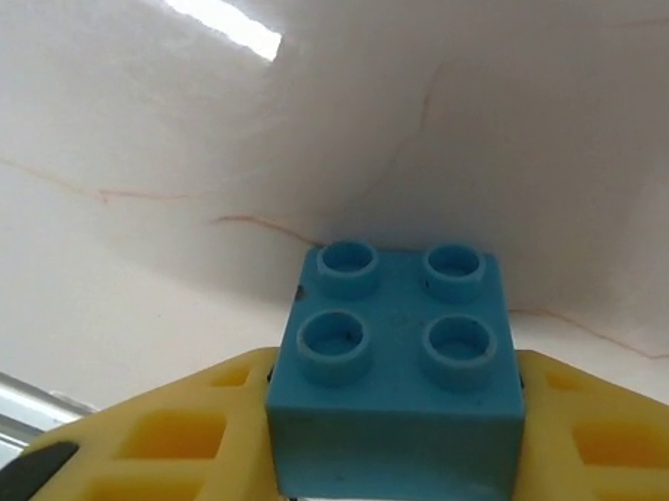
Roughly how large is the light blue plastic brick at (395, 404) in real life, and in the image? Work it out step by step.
Real size: about 3.5 cm
Endpoints: (391, 498), (404, 252)
Apparent size = sqrt((404 - 391)^2 + (498 - 252)^2) = 246 px
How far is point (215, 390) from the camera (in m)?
0.076
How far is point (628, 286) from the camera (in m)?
0.096
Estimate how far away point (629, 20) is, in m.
0.075
